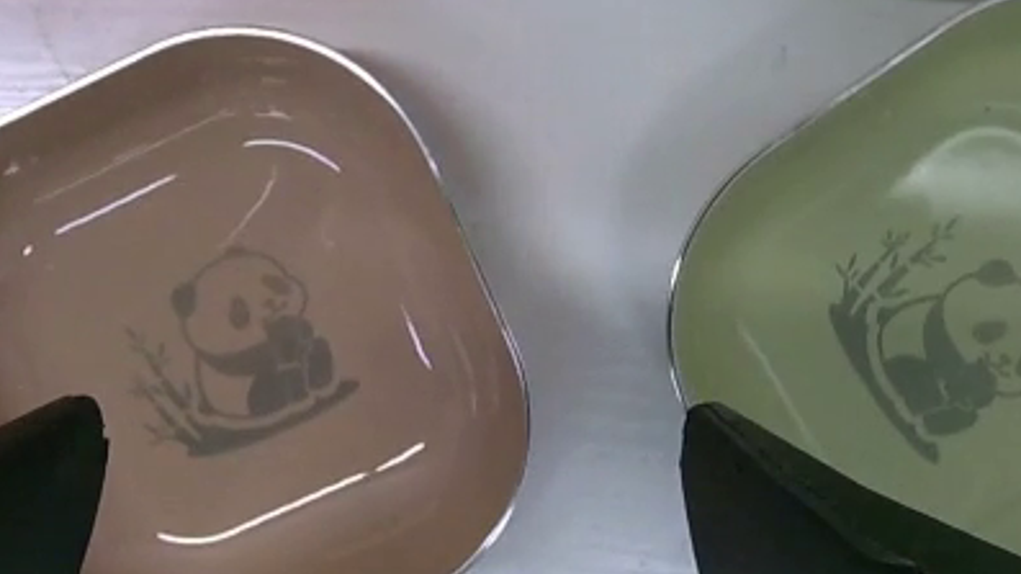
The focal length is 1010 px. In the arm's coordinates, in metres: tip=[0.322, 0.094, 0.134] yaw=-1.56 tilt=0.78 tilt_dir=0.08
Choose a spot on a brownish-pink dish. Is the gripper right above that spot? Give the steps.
Brownish-pink dish: pixel (212, 243)
Spot straight below the gripper: (436, 329)
Gap right in the picture ~ -0.060 m
Gap up in the picture ~ 0.022 m
Picture right, in the arm's axes = (cos(yaw), sin(yaw)) = (cos(-1.56), sin(-1.56)) = (0.011, -1.000)
Picture up, in the arm's axes = (-sin(yaw), cos(yaw)) = (1.000, 0.011)
Move = gap right * picture right + gap up * picture up = -0.060 * (0.011, -1.000) + 0.022 * (1.000, 0.011) = (0.021, 0.060) m
New position = tip + move = (0.322, 0.094) + (0.021, 0.060) = (0.343, 0.154) m
Distance to move = sqrt(0.021**2 + 0.060**2) = 0.064 m
Lined up (within 0.02 m)? 0.064 >= 0.02, so no
